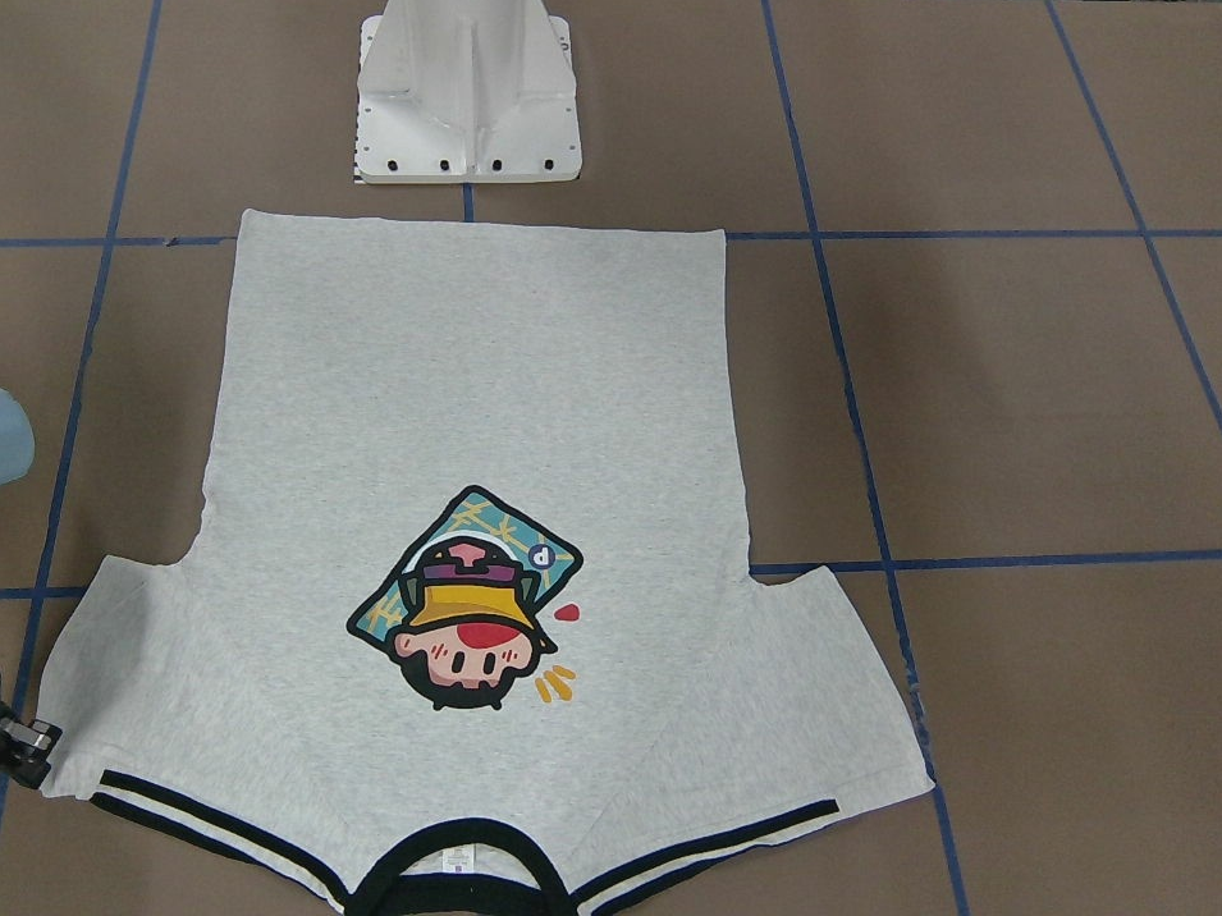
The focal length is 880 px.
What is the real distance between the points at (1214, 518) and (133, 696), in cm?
105.6
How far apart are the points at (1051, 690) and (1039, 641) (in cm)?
4.6
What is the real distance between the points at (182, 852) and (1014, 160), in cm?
117.4
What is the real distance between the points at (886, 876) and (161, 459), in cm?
76.1
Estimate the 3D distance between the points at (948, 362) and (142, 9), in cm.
107.3
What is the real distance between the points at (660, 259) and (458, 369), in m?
0.27
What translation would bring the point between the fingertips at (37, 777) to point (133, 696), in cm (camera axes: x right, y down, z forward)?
5.1, -5.0, 5.7
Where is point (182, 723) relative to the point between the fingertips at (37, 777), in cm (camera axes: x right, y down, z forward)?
9.6, -2.8, 5.3
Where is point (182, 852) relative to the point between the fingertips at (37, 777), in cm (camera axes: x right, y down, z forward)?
11.1, 6.7, 1.4
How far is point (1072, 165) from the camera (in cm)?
108.6
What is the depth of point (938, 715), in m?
0.80
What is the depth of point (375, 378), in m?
0.92
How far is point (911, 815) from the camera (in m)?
0.76
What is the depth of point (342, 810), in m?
0.74
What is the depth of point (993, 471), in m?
0.91
